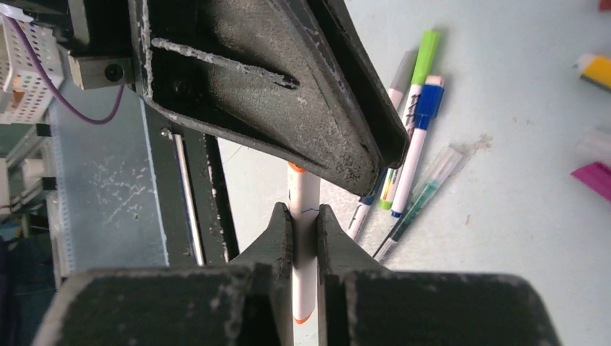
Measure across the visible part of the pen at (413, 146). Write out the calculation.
Actual span ≈ 10.9 cm
Opposite edges: (391, 213), (438, 75)
Apparent span = √((438 - 391)² + (213 - 75)²) = 146 px
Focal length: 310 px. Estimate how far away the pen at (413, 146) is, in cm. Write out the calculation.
Distance from the camera = focal length × actual span / apparent span = 310 × 10.9 / 146 = 23.1 cm
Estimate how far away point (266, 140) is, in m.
0.098
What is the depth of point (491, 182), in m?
0.215
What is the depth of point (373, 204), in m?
0.264
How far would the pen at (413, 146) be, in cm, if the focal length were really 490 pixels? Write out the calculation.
Distance from the camera = focal length × actual span / apparent span = 490 × 10.9 / 146 = 36.6 cm
